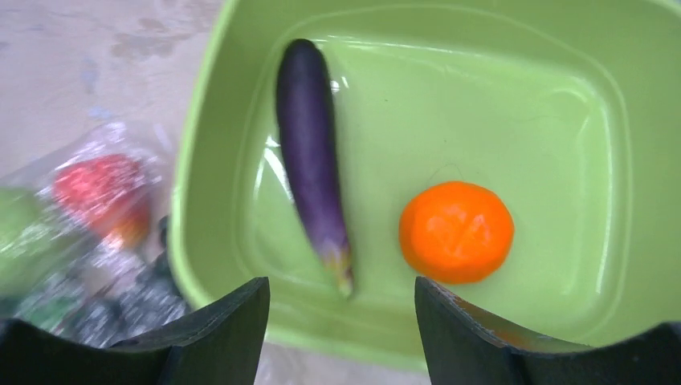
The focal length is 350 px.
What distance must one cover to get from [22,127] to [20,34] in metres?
0.092

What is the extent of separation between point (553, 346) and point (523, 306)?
244 millimetres

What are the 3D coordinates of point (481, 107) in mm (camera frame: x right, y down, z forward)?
(121, -81, 312)

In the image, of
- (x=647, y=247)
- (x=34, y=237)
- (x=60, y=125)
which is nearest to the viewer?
(x=34, y=237)

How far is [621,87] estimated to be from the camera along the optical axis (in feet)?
0.972

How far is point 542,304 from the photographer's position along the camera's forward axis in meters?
0.284

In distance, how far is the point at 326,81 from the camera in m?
0.268

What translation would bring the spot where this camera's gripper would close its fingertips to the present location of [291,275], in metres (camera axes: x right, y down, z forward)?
(-0.043, 0.029, 0.140)

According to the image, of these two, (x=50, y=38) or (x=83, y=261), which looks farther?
(x=50, y=38)

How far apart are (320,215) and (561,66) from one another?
0.256 m

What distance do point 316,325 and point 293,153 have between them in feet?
0.401

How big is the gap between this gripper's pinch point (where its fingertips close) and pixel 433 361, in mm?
47

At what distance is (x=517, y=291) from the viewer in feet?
0.937

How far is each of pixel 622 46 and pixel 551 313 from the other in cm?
22.4

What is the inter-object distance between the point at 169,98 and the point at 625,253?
1.354 ft

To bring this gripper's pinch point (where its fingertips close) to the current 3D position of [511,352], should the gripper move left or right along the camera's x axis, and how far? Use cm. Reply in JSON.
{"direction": "right", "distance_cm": 3.3}

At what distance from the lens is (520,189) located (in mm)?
300

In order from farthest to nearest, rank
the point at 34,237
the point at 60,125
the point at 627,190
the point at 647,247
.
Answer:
the point at 60,125
the point at 627,190
the point at 647,247
the point at 34,237

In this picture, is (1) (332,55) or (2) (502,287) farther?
(1) (332,55)

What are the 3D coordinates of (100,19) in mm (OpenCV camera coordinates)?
(-234, -169, 327)

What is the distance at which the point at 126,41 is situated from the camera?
324mm

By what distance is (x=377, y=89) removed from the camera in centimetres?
31.4

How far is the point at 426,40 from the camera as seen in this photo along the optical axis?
31.4 centimetres

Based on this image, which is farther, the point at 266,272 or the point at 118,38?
the point at 118,38

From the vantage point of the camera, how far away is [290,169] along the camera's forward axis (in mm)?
261

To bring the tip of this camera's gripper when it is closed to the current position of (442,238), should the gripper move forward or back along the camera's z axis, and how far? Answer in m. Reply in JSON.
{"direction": "forward", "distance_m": 0.095}

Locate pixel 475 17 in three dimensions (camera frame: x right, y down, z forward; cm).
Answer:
(10.8, -15.0, 28.8)
